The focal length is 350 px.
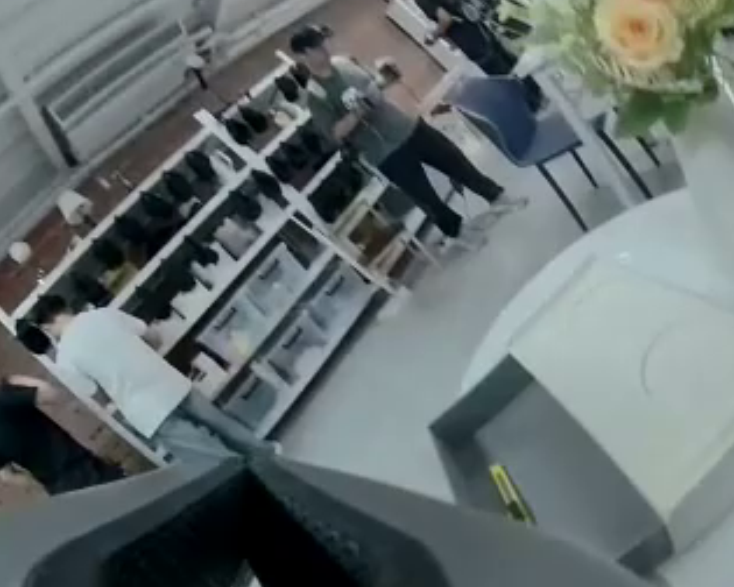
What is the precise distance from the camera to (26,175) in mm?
1916

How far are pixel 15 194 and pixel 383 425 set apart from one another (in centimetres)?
329.9

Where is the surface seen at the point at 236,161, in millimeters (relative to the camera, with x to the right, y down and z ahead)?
(-937, -1012, 2424)

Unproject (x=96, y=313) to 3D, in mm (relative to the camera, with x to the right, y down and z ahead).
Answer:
(-1321, 103, 1393)

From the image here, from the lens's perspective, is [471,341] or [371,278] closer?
[471,341]

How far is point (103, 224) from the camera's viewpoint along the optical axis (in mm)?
1777

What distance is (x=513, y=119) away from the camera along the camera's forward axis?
4.905 feet

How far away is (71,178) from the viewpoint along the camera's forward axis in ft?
6.840

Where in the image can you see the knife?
(506, 494)

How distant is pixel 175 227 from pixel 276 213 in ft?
2.441

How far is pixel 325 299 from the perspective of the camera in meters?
2.497

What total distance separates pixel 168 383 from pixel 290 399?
0.990 metres

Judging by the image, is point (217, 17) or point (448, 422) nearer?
point (448, 422)

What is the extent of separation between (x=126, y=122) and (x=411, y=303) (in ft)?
9.079

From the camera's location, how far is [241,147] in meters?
2.362

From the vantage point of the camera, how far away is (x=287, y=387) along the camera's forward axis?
2331 mm

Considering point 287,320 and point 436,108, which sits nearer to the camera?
point 287,320

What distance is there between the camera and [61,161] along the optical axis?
2060 mm
